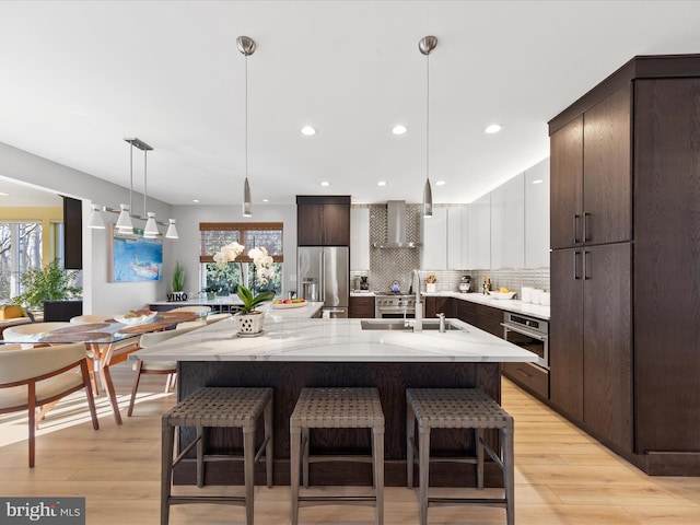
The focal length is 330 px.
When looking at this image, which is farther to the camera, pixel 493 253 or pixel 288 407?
pixel 493 253

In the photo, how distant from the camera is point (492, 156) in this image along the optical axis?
3.73 metres

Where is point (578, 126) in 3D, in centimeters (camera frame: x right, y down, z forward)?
(175, -104, 257)

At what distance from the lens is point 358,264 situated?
239 inches

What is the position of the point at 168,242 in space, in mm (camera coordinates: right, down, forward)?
(-3483, -389, 6438)

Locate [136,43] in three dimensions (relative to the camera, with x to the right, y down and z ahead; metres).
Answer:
(-1.18, -1.21, 1.85)

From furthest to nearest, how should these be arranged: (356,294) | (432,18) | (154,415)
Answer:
(356,294), (154,415), (432,18)

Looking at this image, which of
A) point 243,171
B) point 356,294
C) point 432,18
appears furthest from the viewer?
point 356,294

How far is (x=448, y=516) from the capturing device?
1729mm

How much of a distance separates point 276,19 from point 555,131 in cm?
242

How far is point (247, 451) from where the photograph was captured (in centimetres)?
155

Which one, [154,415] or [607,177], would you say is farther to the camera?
[154,415]

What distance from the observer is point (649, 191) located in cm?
207

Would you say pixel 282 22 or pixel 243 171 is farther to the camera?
pixel 243 171

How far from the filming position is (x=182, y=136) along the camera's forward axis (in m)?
3.14

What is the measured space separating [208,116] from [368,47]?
59.4 inches

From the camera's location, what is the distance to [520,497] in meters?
1.86

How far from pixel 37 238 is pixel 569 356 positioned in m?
8.77

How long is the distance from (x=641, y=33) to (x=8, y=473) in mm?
4498

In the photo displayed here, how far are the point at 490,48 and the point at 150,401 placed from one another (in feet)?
13.0

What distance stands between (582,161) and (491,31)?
134 centimetres

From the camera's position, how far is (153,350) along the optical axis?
1.64 metres

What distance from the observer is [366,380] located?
1946 mm
